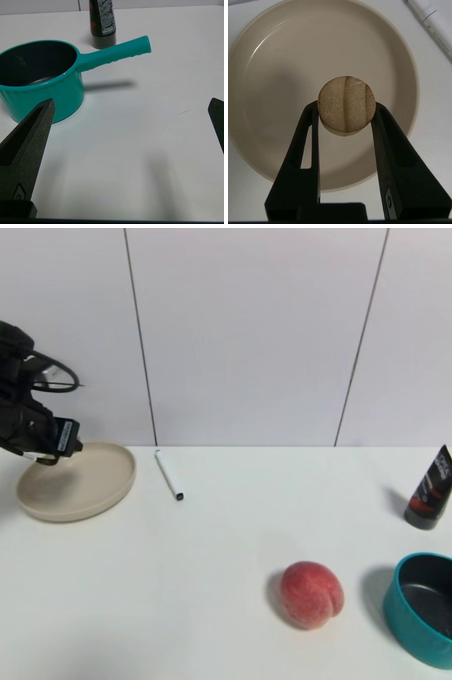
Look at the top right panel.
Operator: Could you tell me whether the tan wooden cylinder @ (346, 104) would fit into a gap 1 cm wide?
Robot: No.
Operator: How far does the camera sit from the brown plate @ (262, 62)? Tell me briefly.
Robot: The z-distance from the camera to the brown plate @ (262, 62) is 24.5 cm.
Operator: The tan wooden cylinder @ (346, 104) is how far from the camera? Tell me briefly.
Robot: The camera sees the tan wooden cylinder @ (346, 104) at a depth of 10.7 cm.
